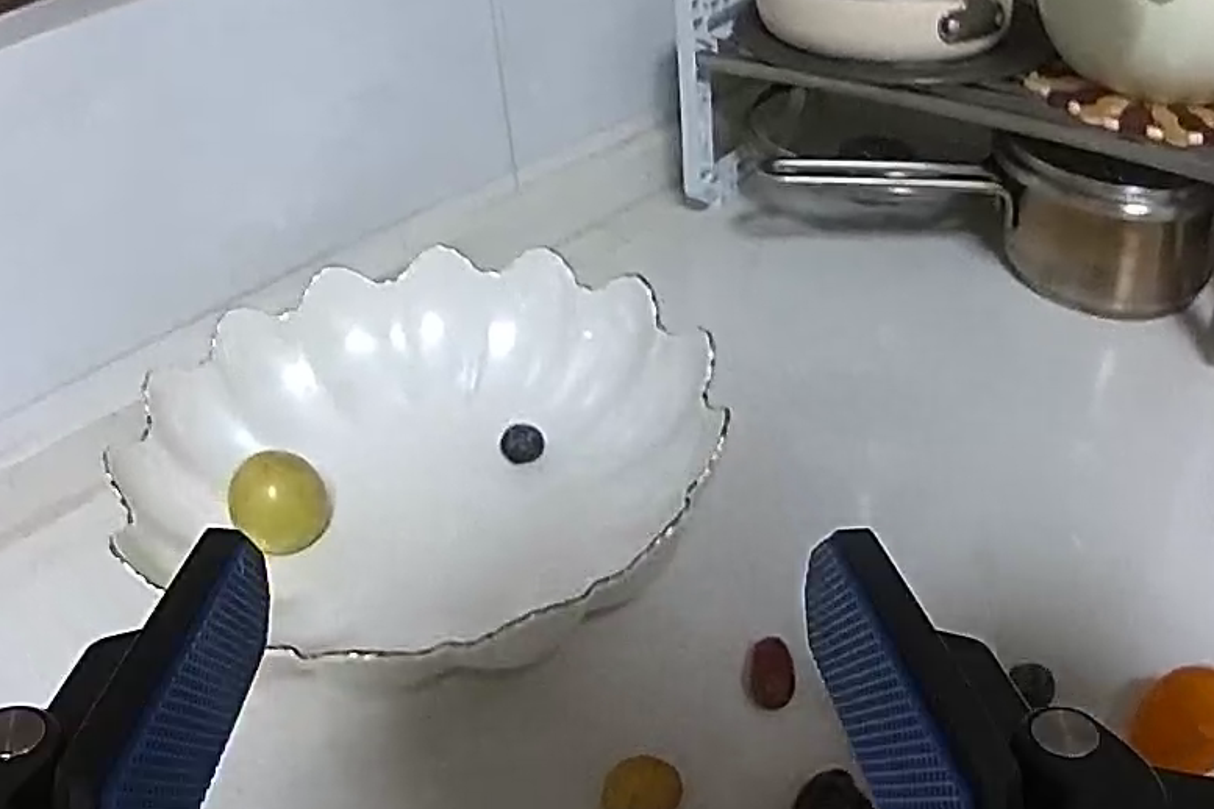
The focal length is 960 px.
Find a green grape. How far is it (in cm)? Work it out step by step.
Pixel: (278, 500)
Edge pixels: (239, 464), (320, 540)
Span in pixels = √((320 - 239)² + (540 - 464)²) = 111 px
Physical span ≈ 5.1 cm
Distance = focal length · physical span / span in pixels = 960 · 5.1 / 111 = 44.1 cm
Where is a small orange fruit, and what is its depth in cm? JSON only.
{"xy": [1185, 719], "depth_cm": 26.2}
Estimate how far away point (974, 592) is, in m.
0.371
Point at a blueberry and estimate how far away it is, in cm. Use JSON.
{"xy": [525, 445], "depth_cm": 46.6}
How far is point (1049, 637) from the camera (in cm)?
34.1
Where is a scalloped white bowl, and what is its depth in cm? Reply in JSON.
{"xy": [627, 359], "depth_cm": 47.8}
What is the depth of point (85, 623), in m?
0.412
